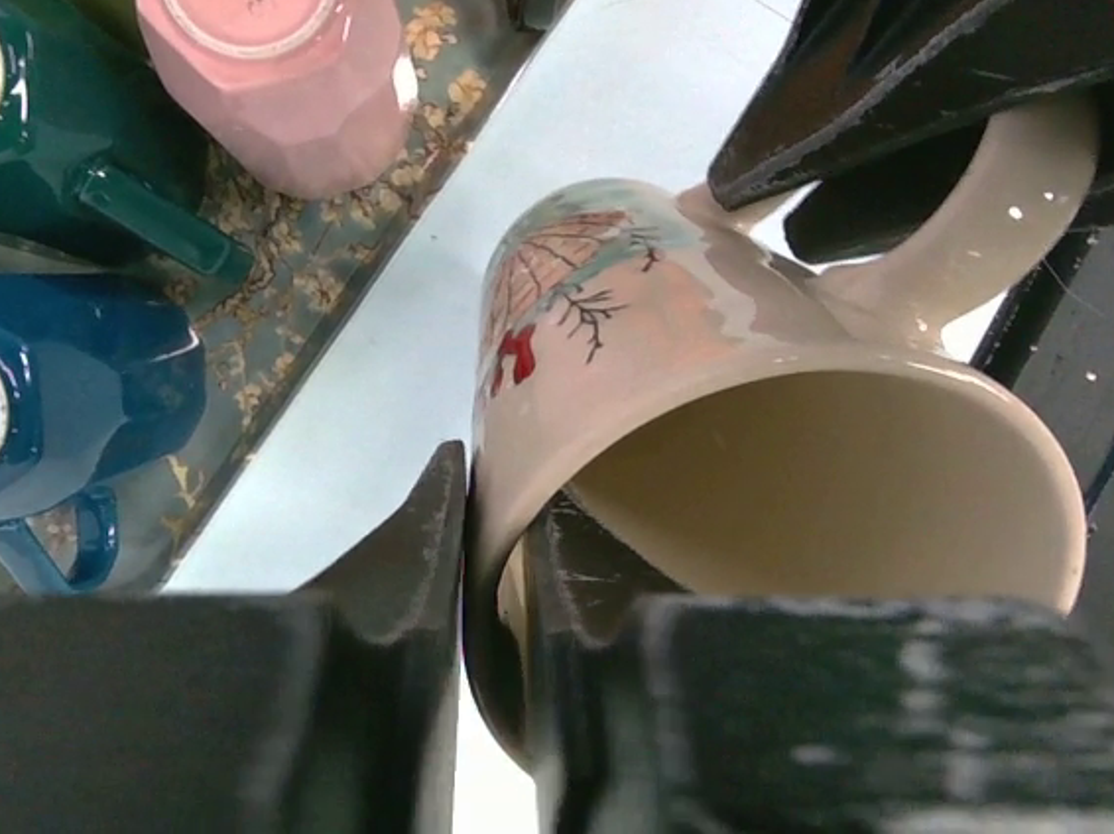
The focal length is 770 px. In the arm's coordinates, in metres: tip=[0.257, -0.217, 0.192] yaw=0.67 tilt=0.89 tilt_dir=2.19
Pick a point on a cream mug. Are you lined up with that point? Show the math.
Cream mug: at (766, 421)
Where the gripper would land if lowered straight down: (499, 458)
Gap right in the picture ~ 0.064 m
Gap up in the picture ~ 0.005 m
Picture right, in the arm's axes = (cos(yaw), sin(yaw)) = (cos(0.67), sin(0.67)) = (0.784, 0.621)
Picture up, in the arm's axes = (-sin(yaw), cos(yaw)) = (-0.621, 0.784)
Move = gap right * picture right + gap up * picture up = 0.064 * (0.784, 0.621) + 0.005 * (-0.621, 0.784) = (0.047, 0.044) m
Goal = tip + move = (0.257, -0.217) + (0.047, 0.044) = (0.304, -0.173) m
Distance to move = sqrt(0.047**2 + 0.044**2) = 0.064 m
Lined up (within 0.02 m)? 0.064 >= 0.02, so no
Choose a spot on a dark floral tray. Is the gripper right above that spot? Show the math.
Dark floral tray: at (319, 252)
Where the gripper would land if lowered straight down: (499, 458)
Gap right in the picture ~ -0.065 m
Gap up in the picture ~ 0.067 m
Picture right, in the arm's axes = (cos(yaw), sin(yaw)) = (cos(0.67), sin(0.67)) = (0.784, 0.621)
Picture up, in the arm's axes = (-sin(yaw), cos(yaw)) = (-0.621, 0.784)
Move = gap right * picture right + gap up * picture up = -0.065 * (0.784, 0.621) + 0.067 * (-0.621, 0.784) = (-0.093, 0.012) m
Goal = tip + move = (0.257, -0.217) + (-0.093, 0.012) = (0.164, -0.205) m
Distance to move = sqrt((-0.093)**2 + 0.012**2) = 0.094 m
Lined up (within 0.02 m)? 0.094 >= 0.02, so no
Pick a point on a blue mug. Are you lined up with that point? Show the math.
Blue mug: at (26, 390)
Where the gripper would land if lowered straight down: (499, 458)
Gap right in the picture ~ -0.125 m
Gap up in the picture ~ 0.013 m
Picture right, in the arm's axes = (cos(yaw), sin(yaw)) = (cos(0.67), sin(0.67)) = (0.784, 0.621)
Picture up, in the arm's axes = (-sin(yaw), cos(yaw)) = (-0.621, 0.784)
Move = gap right * picture right + gap up * picture up = -0.125 * (0.784, 0.621) + 0.013 * (-0.621, 0.784) = (-0.106, -0.067) m
Goal = tip + move = (0.257, -0.217) + (-0.106, -0.067) = (0.151, -0.284) m
Distance to move = sqrt((-0.106)**2 + (-0.067)**2) = 0.125 m
Lined up (within 0.02 m)? 0.125 >= 0.02, so no
